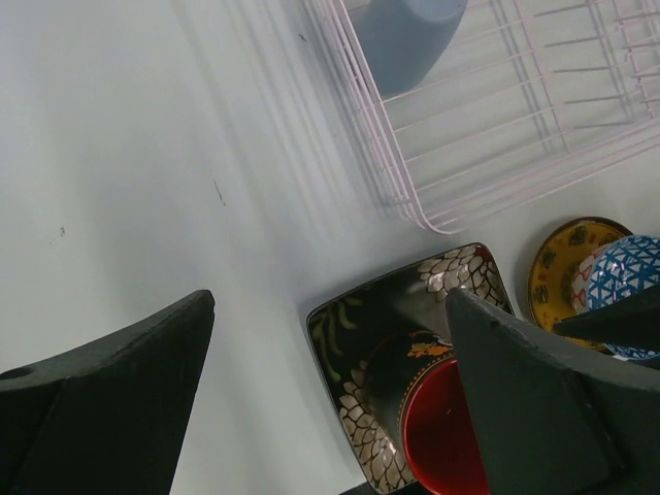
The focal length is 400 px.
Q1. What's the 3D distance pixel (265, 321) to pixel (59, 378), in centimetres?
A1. Best guess: 31.1 centimetres.

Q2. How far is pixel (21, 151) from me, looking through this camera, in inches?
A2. Roughly 13.5 inches.

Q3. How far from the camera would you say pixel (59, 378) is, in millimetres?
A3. Its depth is about 71 millimetres.

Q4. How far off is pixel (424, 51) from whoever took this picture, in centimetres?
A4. Looks like 31.0 centimetres.

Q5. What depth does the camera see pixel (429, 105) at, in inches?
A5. About 16.0 inches from the camera.

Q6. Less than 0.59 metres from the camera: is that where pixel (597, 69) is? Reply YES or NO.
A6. YES.

